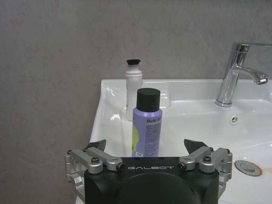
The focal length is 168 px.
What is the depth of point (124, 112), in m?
0.454
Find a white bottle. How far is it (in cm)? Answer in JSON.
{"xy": [134, 90], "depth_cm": 39.0}
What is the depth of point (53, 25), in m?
0.463
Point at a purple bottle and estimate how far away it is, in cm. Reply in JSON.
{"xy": [146, 123], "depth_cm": 24.0}
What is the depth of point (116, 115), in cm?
42.9
